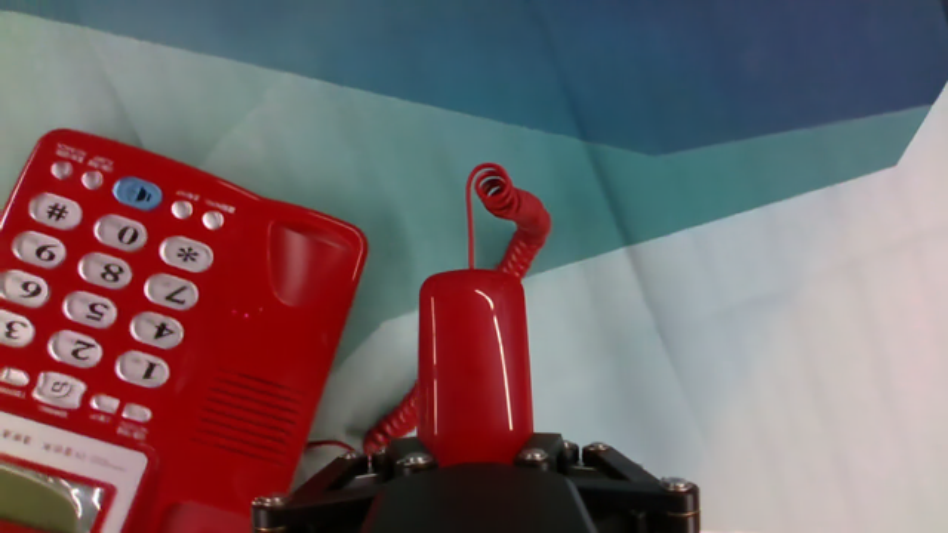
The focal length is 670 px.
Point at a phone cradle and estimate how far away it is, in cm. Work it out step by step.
Location: (296, 320)
Endpoints: (93, 503), (205, 174)
Size in pixels = √((205 - 93)² + (503 - 174)²) = 348 px
True size ≈ 15.4 cm
Depth = focal length × true size / size in pixels = 670 × 15.4 / 348 = 29.6 cm
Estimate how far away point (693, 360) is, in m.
0.37
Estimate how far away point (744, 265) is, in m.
0.37
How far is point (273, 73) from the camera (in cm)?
33.7
